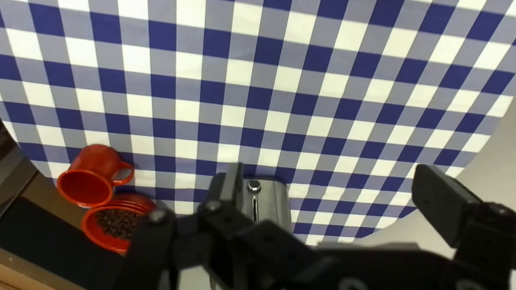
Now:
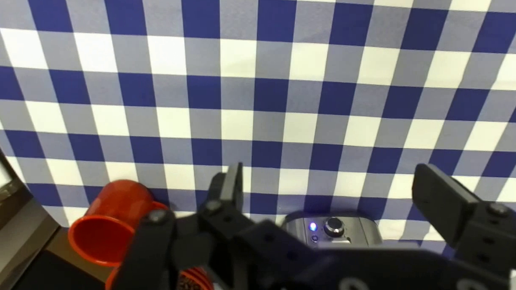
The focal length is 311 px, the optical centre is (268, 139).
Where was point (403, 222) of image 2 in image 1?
[308, 185]
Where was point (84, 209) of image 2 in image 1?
[67, 164]
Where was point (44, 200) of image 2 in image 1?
[32, 155]
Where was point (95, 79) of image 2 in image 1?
[80, 71]
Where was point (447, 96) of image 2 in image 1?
[333, 103]
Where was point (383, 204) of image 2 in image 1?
[292, 172]
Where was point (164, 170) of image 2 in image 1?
[130, 139]
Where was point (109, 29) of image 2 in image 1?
[93, 37]
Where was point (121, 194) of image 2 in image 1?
[96, 155]
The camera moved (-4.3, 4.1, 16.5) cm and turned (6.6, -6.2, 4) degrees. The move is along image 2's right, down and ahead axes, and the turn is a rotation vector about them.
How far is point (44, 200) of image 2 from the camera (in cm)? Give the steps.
Match in image 1: (32, 155)
Lens distortion: small
Corrected for the turn = (32, 155) rotated by (-6.6, 6.2, -4) degrees = (81, 203)
Disparity in x = 81 - 44 = 37 px
Pixels from centre = 81 - 268 = -187 px
Depth = (focal length * move right - pixels from centre * move ahead) / disparity = (311 * (-4.3) - (-187) * 16.5) / 37 = (-1337.3 - (-3085.5)) / 37 = 1748.2 / 37 = 47.2 cm
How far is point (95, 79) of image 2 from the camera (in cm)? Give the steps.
Match in image 1: (80, 71)
Lens distortion: small
Corrected for the turn = (80, 71) rotated by (-6.6, 6.2, -4) degrees = (123, 122)
Disparity in y = 122 - 79 = 43 px
Pixels from centre = 122 - 139 = -17 px
Depth = (focal length * move down - pixels from centre * move ahead) / disparity = (311 * 4.1 - (-17) * 16.5) / 43 = (1275.1 - (-280.5)) / 43 = 1555.6 / 43 = 36.2 cm
